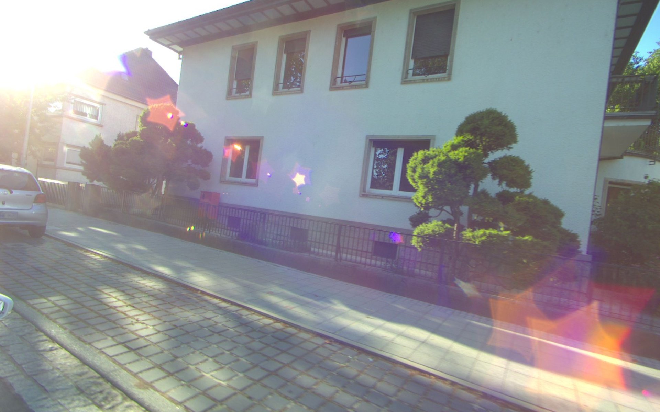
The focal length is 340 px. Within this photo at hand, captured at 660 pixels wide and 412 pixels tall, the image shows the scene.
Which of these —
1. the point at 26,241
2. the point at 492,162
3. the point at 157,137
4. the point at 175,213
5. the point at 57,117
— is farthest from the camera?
the point at 57,117

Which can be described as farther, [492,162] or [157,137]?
[157,137]

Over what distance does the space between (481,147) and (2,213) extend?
9605mm

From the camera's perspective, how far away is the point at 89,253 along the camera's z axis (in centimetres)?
675

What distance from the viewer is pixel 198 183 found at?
12.0 meters

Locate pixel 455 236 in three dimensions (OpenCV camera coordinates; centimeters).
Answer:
(242, 39, 661)

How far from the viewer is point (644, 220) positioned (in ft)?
24.9

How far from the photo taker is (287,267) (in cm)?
747

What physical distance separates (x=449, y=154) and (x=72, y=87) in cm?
2431

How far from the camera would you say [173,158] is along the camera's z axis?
11065mm

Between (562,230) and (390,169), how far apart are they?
362 inches

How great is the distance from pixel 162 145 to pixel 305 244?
5.81 m

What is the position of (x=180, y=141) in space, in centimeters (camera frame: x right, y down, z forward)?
(-506, -238, 1139)

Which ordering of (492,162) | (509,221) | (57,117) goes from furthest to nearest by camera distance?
(57,117) → (492,162) → (509,221)

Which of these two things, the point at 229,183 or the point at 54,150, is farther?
the point at 54,150

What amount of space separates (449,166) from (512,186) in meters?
1.18

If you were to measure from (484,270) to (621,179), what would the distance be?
7543 mm

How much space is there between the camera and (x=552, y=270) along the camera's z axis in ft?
17.3

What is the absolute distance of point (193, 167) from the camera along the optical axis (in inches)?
555

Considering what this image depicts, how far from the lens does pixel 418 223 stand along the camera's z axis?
7.40 metres

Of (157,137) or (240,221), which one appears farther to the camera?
(240,221)

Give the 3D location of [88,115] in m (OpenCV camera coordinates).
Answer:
(-15.98, -6.34, 22.34)

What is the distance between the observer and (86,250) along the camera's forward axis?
699 cm
